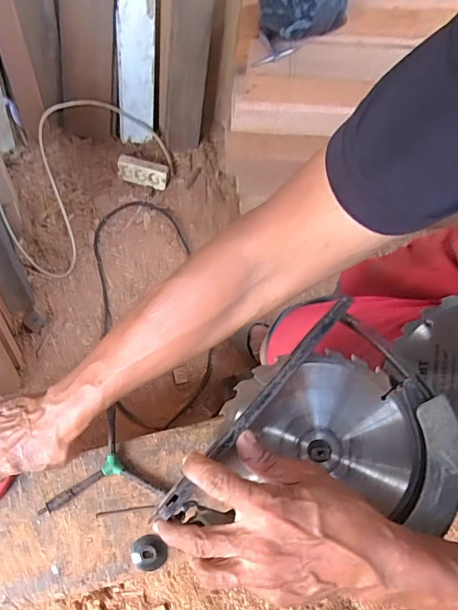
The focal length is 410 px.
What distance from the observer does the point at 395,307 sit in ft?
1.84

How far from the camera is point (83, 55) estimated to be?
1.38 metres

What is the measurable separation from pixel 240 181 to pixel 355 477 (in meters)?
0.99

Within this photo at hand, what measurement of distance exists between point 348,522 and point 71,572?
1.215ft

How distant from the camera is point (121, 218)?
4.449ft

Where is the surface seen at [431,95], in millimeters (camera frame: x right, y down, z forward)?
(92, -90, 262)

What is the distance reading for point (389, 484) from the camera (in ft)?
1.09

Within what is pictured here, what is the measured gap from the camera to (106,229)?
1.34m

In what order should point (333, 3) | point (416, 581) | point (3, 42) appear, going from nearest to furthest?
point (416, 581) → point (333, 3) → point (3, 42)

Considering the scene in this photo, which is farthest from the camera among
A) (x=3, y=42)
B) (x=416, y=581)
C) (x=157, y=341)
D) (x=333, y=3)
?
(x=3, y=42)

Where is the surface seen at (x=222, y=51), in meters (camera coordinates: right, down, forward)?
(-0.054, -0.656, 1.440)

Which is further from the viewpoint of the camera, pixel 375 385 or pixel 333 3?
pixel 333 3

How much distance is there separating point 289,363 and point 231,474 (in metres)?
0.11

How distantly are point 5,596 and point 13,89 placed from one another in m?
1.46

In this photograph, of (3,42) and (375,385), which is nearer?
(375,385)

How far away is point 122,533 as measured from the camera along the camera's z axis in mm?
451

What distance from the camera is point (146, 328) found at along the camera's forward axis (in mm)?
352

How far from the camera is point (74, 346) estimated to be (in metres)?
1.16

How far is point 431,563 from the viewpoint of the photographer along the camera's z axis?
26.4cm

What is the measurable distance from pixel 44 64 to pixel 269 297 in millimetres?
1338

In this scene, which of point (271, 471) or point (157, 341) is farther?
point (157, 341)

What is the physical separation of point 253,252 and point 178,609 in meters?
0.64

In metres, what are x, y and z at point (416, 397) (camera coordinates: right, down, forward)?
(0.152, 0.088, 0.369)
